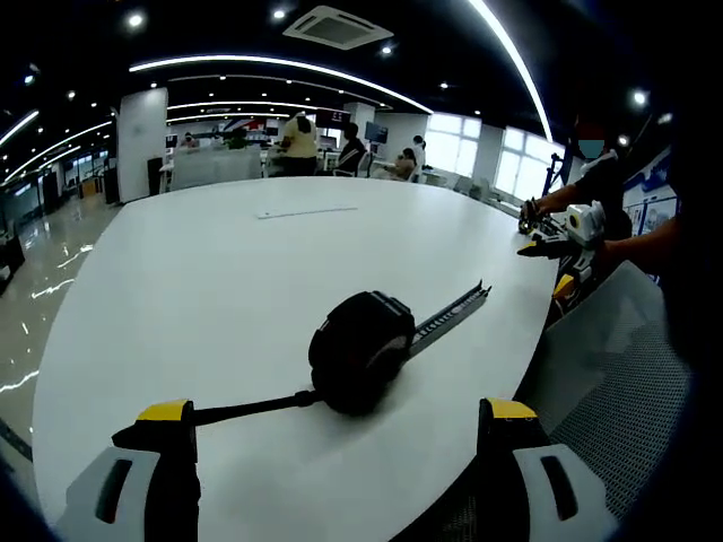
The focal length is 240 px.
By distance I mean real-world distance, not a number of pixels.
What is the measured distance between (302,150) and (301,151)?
21 millimetres

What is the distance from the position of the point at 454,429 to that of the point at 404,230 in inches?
19.47

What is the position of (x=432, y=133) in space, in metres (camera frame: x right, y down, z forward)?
(2.184, -3.983, 5.104)

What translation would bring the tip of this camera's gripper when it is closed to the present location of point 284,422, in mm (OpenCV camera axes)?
(-54, 50, 46)

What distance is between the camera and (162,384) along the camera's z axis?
157 millimetres

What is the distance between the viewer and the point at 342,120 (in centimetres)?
378.3

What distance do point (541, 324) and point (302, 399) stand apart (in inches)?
15.87

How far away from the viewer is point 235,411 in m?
0.159

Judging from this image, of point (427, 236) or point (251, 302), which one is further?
point (427, 236)

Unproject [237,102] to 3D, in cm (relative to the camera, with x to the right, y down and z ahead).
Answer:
(-285.7, -471.4, 432.0)

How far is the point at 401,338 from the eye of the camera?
175mm

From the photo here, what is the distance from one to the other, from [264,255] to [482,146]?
5.985 metres

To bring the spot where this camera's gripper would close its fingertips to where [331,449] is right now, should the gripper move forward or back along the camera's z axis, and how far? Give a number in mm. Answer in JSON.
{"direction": "forward", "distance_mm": 33}

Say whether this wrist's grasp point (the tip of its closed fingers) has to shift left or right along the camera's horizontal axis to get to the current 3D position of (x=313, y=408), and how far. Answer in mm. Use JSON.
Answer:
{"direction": "left", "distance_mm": 33}

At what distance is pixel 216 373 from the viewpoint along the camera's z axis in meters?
0.185

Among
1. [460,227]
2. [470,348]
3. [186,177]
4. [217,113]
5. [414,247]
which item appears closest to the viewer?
[470,348]

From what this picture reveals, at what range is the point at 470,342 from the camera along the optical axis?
26.7cm

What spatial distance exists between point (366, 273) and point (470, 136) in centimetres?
607.4

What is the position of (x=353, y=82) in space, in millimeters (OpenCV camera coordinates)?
(95, -4680, 4072)

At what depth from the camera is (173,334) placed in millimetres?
207

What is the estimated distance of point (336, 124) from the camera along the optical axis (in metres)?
3.792

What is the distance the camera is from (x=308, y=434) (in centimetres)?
15.7

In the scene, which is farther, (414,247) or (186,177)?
(186,177)

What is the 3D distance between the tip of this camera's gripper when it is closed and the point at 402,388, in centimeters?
10.7

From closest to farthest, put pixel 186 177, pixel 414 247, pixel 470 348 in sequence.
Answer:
pixel 470 348 → pixel 414 247 → pixel 186 177

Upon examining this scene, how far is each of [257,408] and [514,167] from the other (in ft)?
19.378

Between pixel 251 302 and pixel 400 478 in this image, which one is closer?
pixel 400 478
